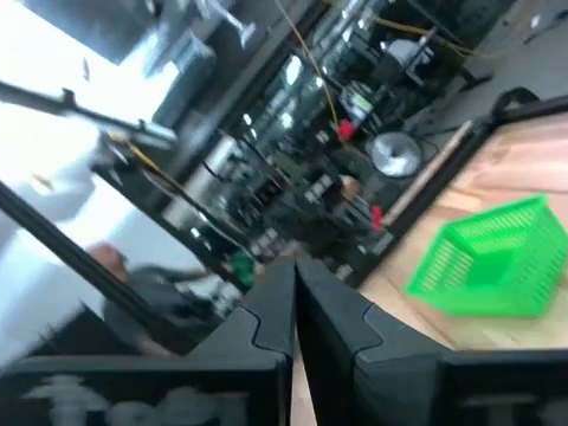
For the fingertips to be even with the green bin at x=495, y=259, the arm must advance 12 inches.
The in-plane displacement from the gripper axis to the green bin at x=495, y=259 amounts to 10 inches to the right and 6 inches down.
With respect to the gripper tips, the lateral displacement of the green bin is 10 inches to the right.
